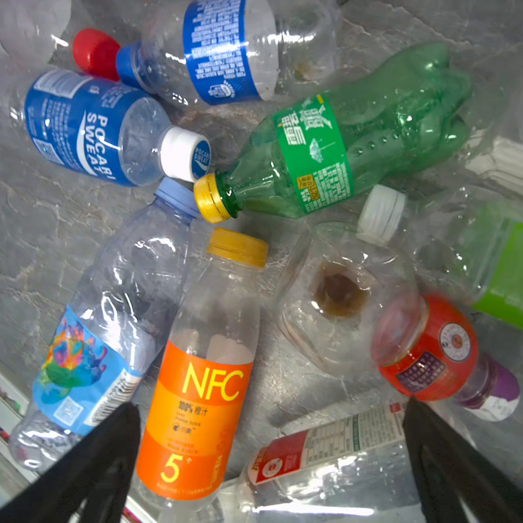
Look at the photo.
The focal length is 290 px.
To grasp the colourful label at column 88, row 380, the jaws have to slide left.
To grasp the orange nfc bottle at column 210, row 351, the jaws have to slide left.
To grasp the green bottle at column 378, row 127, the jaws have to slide right.
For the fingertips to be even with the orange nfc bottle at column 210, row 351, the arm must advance 6.8 cm.
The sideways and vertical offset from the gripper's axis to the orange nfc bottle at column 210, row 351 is 3.4 cm to the left and 3.9 cm down.
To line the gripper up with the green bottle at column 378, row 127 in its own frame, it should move 5.9 cm to the right and 7.3 cm up.
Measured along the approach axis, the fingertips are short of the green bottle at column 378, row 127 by 10.4 cm.
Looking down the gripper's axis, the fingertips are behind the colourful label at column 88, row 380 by 6.8 cm.
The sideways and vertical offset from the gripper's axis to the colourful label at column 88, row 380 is 11.2 cm to the left and 6.0 cm down.
